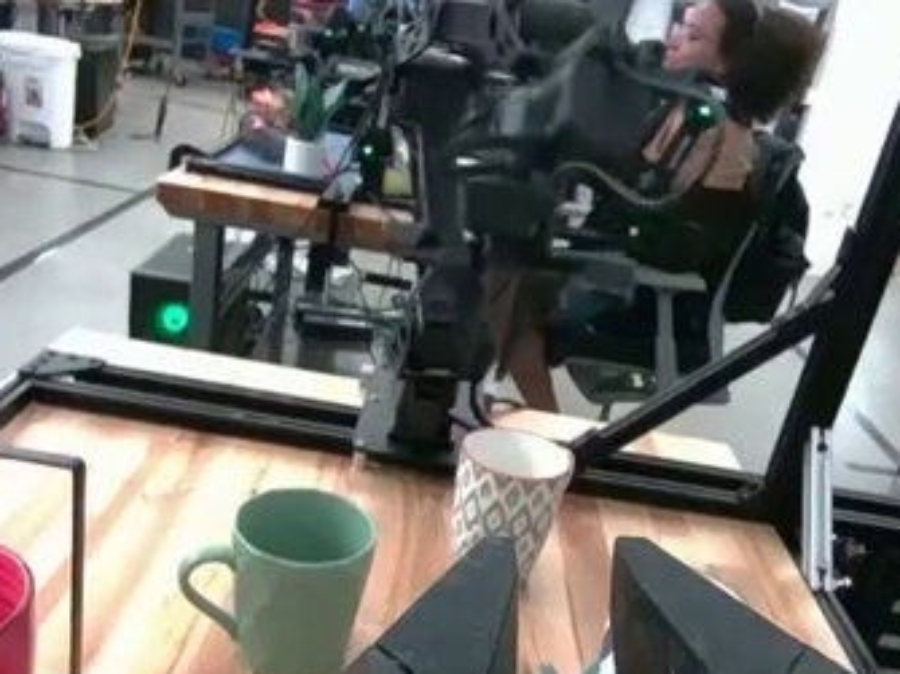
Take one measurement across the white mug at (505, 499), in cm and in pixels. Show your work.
Real size ≈ 8.2 cm
Opposite edges: (454, 481), (555, 517)
Size in the image = √((555 - 454)² + (517 - 481)²) = 107 px
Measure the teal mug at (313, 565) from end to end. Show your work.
Real size ≈ 11.1 cm
Opposite edges: (233, 639), (366, 517)
Size in the image = √((366 - 233)² + (639 - 517)²) = 180 px
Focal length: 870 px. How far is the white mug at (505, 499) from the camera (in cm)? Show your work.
Distance = focal length · real size / size in the image = 870 · 8.2 / 107 = 66.7 cm
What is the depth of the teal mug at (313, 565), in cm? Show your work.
Distance = focal length · real size / size in the image = 870 · 11.1 / 180 = 53.6 cm
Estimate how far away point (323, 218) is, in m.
1.764
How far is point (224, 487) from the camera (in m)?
0.742
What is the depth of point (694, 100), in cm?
57.2
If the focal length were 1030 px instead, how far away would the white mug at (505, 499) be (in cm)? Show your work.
Distance = focal length · real size / size in the image = 1030 · 8.2 / 107 = 78.9 cm
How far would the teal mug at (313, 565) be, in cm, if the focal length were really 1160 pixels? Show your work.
Distance = focal length · real size / size in the image = 1160 · 11.1 / 180 = 71.5 cm
